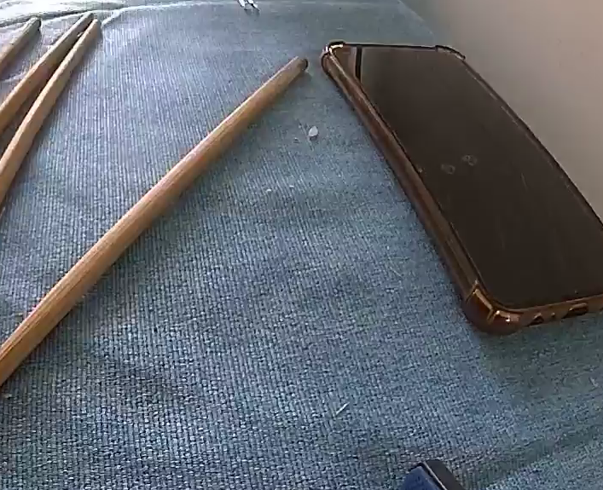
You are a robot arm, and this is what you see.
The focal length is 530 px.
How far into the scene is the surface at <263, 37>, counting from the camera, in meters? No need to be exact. 0.26 m.
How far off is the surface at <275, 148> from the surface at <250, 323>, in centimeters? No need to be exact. 8 cm.
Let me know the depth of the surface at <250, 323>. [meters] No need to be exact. 0.14 m.
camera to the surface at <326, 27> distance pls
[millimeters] 277 mm.
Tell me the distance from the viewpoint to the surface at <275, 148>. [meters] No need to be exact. 0.19 m.
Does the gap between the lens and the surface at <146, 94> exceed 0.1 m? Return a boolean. True
